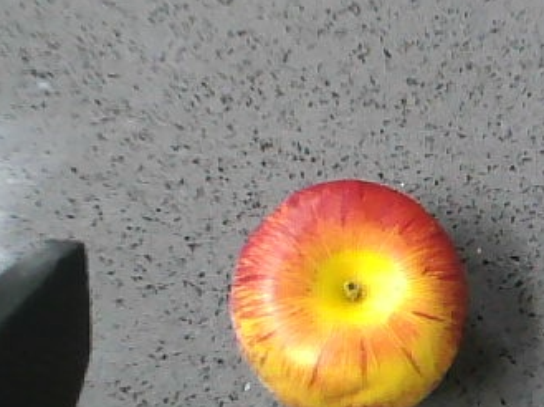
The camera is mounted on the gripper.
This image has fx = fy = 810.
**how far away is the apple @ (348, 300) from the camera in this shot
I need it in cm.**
23.6 cm.

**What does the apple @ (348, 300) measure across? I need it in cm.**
6.8 cm.

